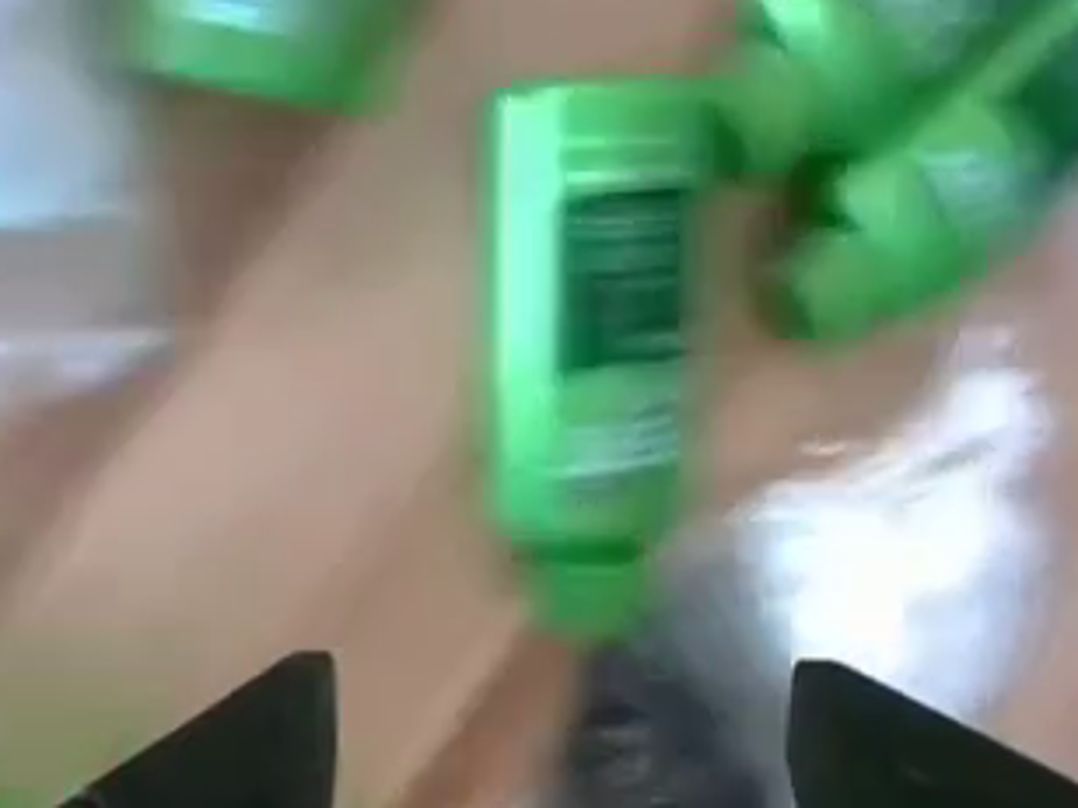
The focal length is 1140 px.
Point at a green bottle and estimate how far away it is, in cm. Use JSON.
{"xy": [600, 148], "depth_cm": 17.4}
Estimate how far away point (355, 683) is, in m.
0.214
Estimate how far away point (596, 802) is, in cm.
22.9
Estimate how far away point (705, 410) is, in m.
0.230
